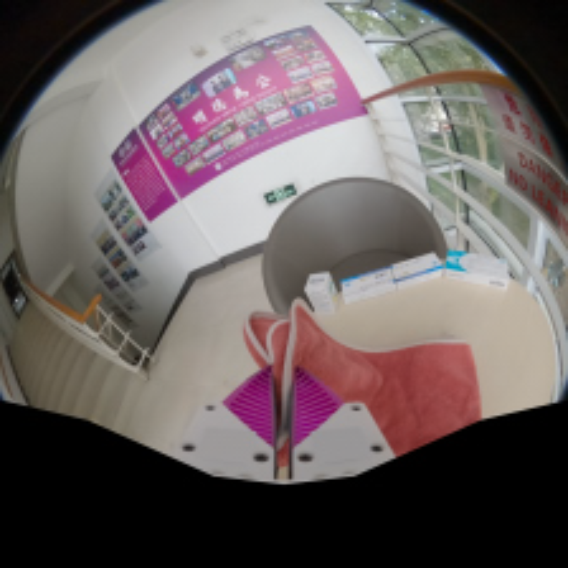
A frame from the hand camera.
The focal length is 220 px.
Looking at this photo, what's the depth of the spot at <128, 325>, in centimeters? 444.4cm
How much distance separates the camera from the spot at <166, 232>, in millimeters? 2620mm
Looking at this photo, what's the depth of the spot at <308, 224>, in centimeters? 101.0cm
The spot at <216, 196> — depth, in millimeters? 2247mm
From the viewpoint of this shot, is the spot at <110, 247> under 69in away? No
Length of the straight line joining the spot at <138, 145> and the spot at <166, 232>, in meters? 1.274m
